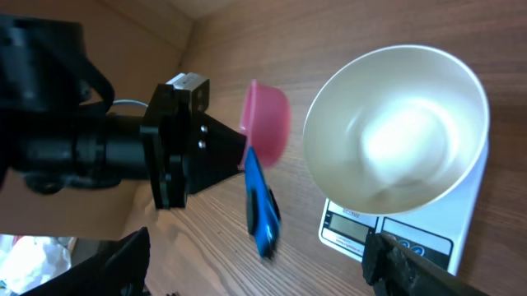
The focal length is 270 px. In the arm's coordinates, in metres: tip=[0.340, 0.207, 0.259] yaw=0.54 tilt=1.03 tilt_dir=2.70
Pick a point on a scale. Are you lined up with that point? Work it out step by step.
Scale: at (429, 229)
Going straight down, the gripper lands at: (429, 248)
Gap right in the image ≈ 0.004 m
Gap up in the image ≈ 0.019 m
Image right, in the arm's axes = (cos(yaw), sin(yaw)) = (cos(0.54), sin(0.54)) = (0.858, 0.514)
Image up, in the arm's axes = (-sin(yaw), cos(yaw)) = (-0.514, 0.858)
Move = gap right × image right + gap up × image up = 0.004 × (0.858, 0.514) + 0.019 × (-0.514, 0.858) = (-0.006, 0.018) m
New position = tip + move = (0.340, 0.207) + (-0.006, 0.018) = (0.334, 0.225) m
Distance to move = √((-0.006)² + 0.018²) = 0.019 m
Lined up (within 0.02 m)? 0.019 < 0.02, so yes
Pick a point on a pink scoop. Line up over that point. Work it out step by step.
Pink scoop: at (266, 113)
Going straight down, the gripper lands at: (429, 248)
Gap right in the image ≈ -0.061 m
Gap up in the image ≈ 0.104 m
Image right, in the arm's axes = (cos(yaw), sin(yaw)) = (cos(0.54), sin(0.54)) = (0.858, 0.514)
Image up, in the arm's axes = (-sin(yaw), cos(yaw)) = (-0.514, 0.858)
Move = gap right × image right + gap up × image up = -0.061 × (0.858, 0.514) + 0.104 × (-0.514, 0.858) = (-0.106, 0.058) m
New position = tip + move = (0.340, 0.207) + (-0.106, 0.058) = (0.234, 0.265) m
Distance to move = √((-0.106)² + 0.058²) = 0.121 m
Lined up before the move (within 0.02 m)? 0.121 ≥ 0.02, so no
